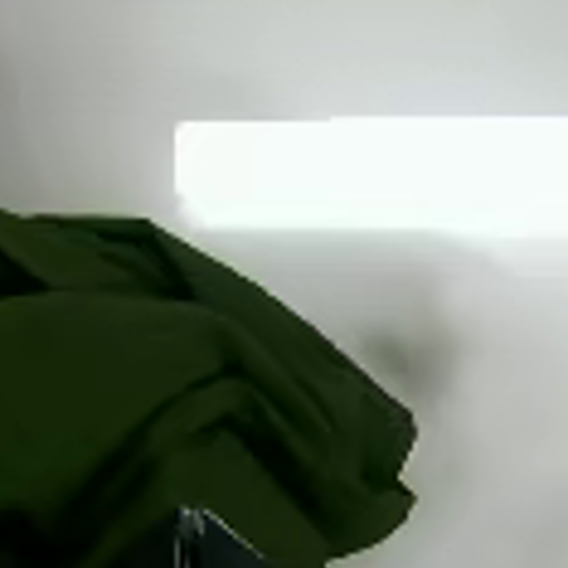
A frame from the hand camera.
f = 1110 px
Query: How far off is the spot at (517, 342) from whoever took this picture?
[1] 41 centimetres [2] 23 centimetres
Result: [1]
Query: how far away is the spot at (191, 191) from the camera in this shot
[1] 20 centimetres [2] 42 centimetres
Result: [2]
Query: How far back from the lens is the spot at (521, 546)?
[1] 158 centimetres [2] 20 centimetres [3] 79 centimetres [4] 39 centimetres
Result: [4]
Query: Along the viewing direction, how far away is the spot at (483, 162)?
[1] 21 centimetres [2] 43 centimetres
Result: [2]
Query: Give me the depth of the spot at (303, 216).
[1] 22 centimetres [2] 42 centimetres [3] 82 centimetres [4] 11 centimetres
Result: [2]
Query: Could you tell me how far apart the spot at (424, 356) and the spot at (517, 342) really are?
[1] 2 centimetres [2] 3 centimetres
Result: [2]
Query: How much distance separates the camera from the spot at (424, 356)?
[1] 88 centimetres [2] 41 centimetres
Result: [2]
